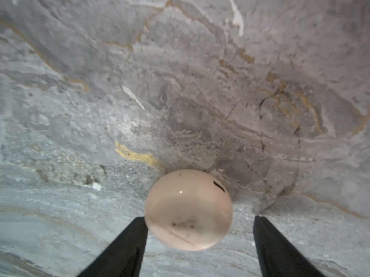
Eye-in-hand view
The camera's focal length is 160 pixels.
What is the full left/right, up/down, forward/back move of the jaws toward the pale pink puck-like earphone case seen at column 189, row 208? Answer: Left 7 millimetres / up 24 millimetres / back 9 millimetres
